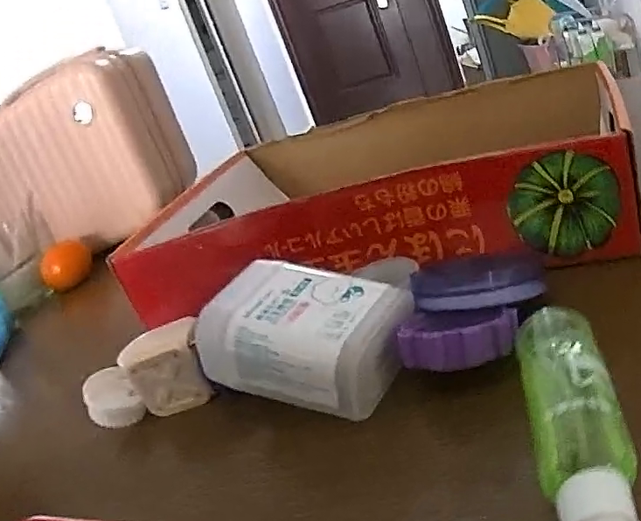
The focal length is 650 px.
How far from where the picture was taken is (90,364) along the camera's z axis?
488 mm

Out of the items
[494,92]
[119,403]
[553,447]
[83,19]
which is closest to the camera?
[553,447]

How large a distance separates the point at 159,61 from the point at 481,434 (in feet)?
10.860

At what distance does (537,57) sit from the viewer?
105.91 inches

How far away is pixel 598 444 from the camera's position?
0.572 feet

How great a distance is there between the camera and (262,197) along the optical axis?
1.952 feet

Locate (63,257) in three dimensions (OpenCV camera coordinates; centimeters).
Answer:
(-30.1, -1.9, 72.7)

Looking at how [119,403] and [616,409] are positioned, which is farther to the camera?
[119,403]

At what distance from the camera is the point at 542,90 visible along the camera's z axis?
50.4 centimetres

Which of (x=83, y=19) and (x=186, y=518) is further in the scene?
(x=83, y=19)

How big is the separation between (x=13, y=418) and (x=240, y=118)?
3755 mm

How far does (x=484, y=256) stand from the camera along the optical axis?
0.339 metres

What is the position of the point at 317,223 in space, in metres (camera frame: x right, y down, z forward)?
(-0.002, -0.021, 0.366)

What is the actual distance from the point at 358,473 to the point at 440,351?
0.060 metres

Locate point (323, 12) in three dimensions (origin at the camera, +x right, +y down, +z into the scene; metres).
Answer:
(-0.045, -1.929, 4.779)

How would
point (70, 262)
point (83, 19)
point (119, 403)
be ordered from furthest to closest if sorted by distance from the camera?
1. point (83, 19)
2. point (70, 262)
3. point (119, 403)

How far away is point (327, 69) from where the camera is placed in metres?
4.949

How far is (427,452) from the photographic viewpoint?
0.243 meters

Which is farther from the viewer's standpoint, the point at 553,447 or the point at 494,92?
the point at 494,92

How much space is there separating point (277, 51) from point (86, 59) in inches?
172.37

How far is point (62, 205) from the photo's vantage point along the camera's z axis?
0.775m

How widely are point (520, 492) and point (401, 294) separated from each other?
0.114 meters

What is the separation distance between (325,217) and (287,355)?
4.36 inches
